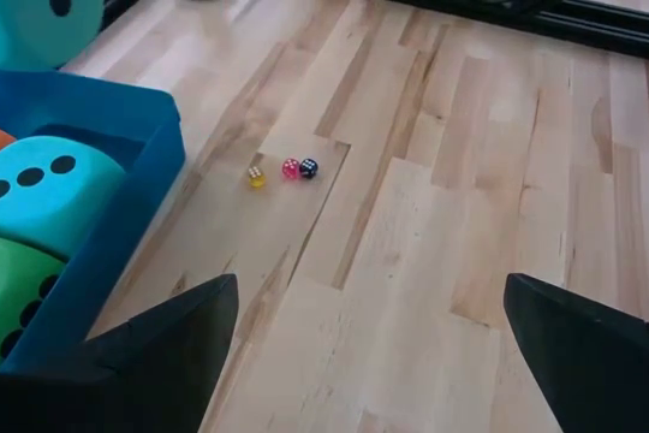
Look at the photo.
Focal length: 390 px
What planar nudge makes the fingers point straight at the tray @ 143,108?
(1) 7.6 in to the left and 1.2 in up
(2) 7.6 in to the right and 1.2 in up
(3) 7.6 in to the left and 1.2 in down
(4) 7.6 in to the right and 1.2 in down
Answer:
(1)
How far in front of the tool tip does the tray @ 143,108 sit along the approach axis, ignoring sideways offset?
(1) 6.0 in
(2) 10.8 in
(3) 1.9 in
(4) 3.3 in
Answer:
(2)
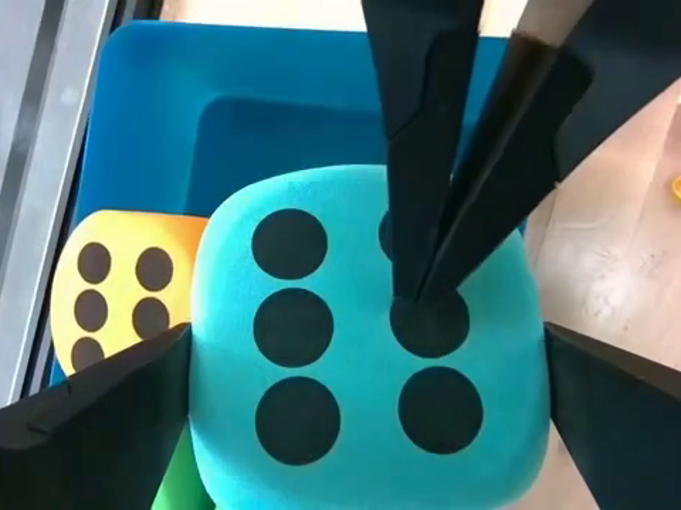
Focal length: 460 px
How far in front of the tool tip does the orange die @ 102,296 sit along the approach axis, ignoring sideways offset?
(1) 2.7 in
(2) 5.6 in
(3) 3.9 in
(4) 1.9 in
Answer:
(1)
